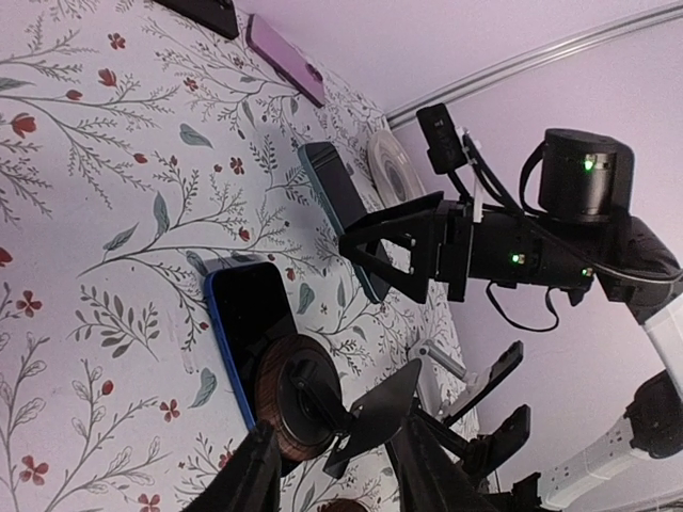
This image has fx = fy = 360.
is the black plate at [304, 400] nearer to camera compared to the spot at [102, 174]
no
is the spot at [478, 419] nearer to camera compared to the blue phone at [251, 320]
no
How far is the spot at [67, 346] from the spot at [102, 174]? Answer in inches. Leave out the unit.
3.9
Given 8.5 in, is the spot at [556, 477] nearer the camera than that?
no
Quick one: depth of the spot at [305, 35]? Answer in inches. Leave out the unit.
17.9
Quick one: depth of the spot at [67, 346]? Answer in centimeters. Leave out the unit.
13.5
